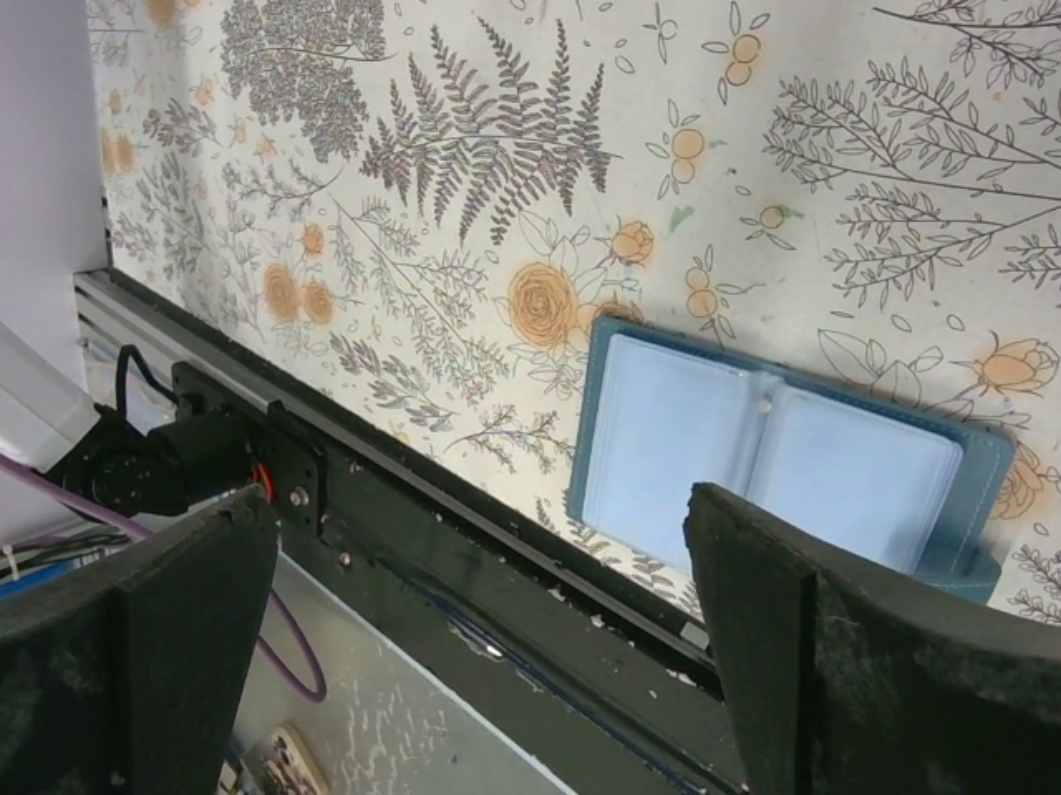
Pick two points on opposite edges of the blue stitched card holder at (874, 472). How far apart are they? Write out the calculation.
Actual size ≈ 15.5 cm
Opposite edges: (581, 424), (976, 538)
Size in pixels = √((976 − 581)² + (538 − 424)²) = 411 px
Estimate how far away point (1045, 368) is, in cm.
21.6
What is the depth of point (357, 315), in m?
0.428
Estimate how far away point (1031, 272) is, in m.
0.212
